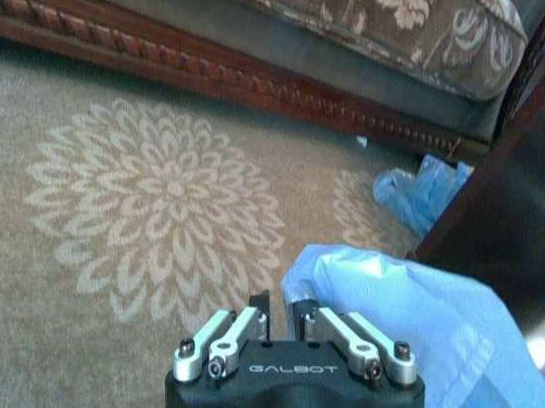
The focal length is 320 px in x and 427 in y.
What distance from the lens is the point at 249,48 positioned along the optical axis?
66.0 centimetres

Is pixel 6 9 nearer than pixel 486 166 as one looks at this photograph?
Yes

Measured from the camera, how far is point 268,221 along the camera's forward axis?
2.099 ft

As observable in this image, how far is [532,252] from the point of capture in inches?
20.52

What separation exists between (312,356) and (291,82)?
2.132ft

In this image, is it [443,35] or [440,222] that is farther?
[443,35]

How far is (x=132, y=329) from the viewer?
0.40 meters

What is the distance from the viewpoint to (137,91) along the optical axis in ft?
2.25

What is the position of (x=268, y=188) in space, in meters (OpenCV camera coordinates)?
(-0.010, -0.026, 0.703)

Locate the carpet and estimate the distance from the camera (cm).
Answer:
(94, 274), 42.0 cm

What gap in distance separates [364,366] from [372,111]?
81.7 cm

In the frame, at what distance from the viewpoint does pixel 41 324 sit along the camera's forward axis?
36.0 centimetres

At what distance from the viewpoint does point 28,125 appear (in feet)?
1.69

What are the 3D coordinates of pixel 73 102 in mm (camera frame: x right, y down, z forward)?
(-374, -143, 587)

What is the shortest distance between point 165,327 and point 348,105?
0.61 m

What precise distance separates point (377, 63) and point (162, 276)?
61.1cm

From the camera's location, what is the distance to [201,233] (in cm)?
54.4

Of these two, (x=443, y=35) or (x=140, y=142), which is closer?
(x=140, y=142)
